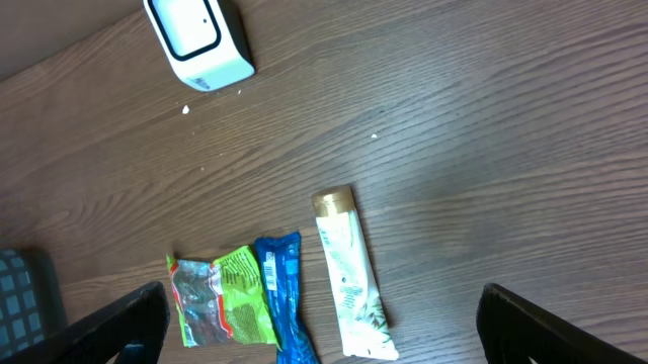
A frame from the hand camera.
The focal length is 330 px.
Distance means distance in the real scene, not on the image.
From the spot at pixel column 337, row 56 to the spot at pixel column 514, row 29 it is 197 mm.
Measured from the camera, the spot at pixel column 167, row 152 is 487 mm away.
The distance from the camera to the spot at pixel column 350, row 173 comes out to 411 mm.
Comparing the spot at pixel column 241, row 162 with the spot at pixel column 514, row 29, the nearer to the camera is the spot at pixel column 514, row 29.
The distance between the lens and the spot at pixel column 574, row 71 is 338 mm.
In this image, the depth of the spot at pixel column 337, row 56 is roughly 408 mm.
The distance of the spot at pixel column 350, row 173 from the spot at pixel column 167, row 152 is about 278 mm.
